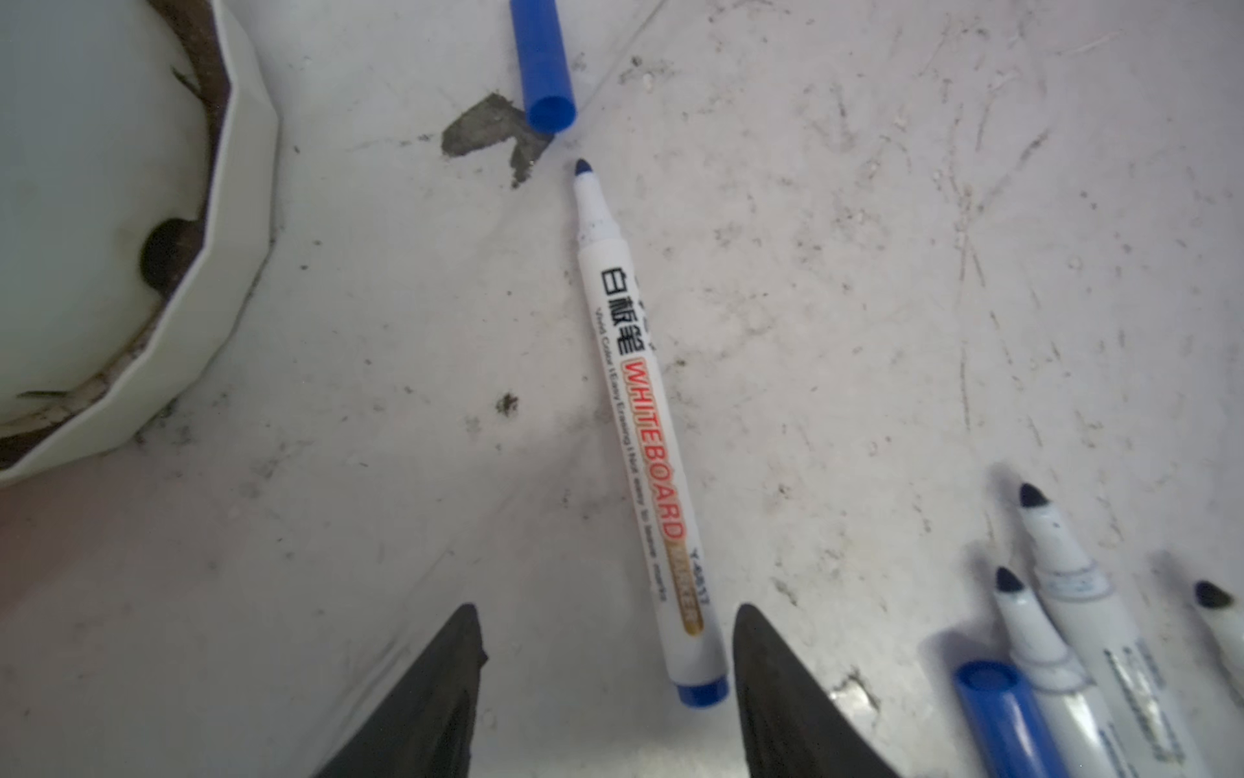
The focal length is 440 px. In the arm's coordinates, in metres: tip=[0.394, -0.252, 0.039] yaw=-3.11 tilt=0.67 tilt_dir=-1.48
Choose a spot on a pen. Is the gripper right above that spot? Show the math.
Pen: at (637, 417)
Where the gripper would land: (615, 610)
Offset right in the image ≈ 0.006 m
Offset up in the image ≈ 0.043 m
Image right, in the arm's axes = (cos(yaw), sin(yaw)) = (cos(-3.11), sin(-3.11)) = (-1.000, -0.032)
Image up, in the arm's axes = (-sin(yaw), cos(yaw)) = (0.032, -1.000)
Move = offset right × image right + offset up × image up = 0.006 × (-1.000, -0.032) + 0.043 × (0.032, -1.000) = (-0.005, -0.043) m
Goal = tip + move = (0.394, -0.252) + (-0.005, -0.043) = (0.389, -0.295) m
Length of the move = √((-0.005)² + (-0.043)²) = 0.043 m
Lined up (within 0.02 m)? 0.043 ≥ 0.02, so no
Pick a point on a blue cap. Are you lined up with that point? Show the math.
Blue cap: at (543, 67)
Where the gripper would land: (615, 610)
Offset right in the image ≈ -0.017 m
Offset up in the image ≈ 0.130 m
Image right, in the arm's axes = (cos(yaw), sin(yaw)) = (cos(-3.11), sin(-3.11)) = (-1.000, -0.032)
Image up, in the arm's axes = (-sin(yaw), cos(yaw)) = (0.032, -1.000)
Move = offset right × image right + offset up × image up = -0.017 × (-1.000, -0.032) + 0.130 × (0.032, -1.000) = (0.021, -0.129) m
Goal = tip + move = (0.394, -0.252) + (0.021, -0.129) = (0.415, -0.381) m
Length of the move = √(0.021² + (-0.129)²) = 0.131 m
Lined up (within 0.02 m)? 0.131 ≥ 0.02, so no
